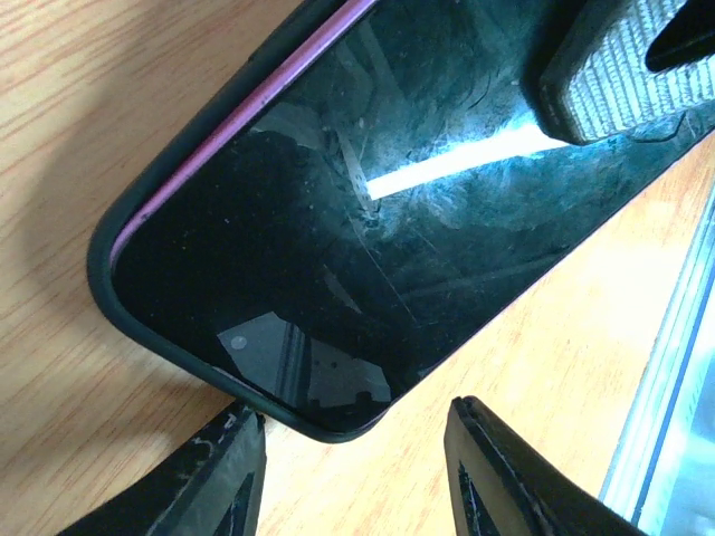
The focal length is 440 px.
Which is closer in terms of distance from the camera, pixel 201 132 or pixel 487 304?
pixel 201 132

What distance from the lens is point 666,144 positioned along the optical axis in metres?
0.088

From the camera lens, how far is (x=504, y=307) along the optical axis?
9.5 cm

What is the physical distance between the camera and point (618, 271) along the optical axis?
9.68 inches

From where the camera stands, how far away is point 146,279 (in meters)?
0.072

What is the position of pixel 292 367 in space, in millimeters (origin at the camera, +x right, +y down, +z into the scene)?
(-12, 20, 86)

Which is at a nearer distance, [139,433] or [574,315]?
[139,433]

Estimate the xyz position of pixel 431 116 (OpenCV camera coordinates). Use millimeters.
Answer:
(13, -25, 74)

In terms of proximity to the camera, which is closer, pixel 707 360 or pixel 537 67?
pixel 537 67

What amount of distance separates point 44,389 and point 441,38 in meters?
0.088

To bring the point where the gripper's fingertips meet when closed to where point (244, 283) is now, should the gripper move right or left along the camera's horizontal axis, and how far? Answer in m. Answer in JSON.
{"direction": "left", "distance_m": 0.020}

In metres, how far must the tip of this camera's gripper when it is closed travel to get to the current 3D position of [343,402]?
0.007

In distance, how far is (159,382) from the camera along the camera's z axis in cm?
8.5

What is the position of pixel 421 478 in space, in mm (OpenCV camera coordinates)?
(22, 70, 143)

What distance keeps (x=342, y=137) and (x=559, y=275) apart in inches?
6.17

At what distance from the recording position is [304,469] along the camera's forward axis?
0.111 m

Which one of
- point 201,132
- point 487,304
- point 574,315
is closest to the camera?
point 201,132

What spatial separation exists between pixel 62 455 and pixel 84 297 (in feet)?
0.091

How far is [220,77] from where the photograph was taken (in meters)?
0.087

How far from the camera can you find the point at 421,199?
3.17 inches

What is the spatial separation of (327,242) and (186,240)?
0.024 metres

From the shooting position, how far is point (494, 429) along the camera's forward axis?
0.239 ft

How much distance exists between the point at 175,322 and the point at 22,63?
4.7 cm

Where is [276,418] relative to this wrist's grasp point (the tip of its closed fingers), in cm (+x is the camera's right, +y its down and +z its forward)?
(-1.7, -0.2, -0.6)

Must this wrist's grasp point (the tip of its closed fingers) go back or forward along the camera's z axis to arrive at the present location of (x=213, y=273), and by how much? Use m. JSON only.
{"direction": "back", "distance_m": 0.021}

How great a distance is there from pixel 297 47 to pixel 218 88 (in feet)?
0.094

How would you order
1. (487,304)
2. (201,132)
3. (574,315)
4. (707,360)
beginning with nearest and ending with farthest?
(201,132) → (487,304) → (574,315) → (707,360)
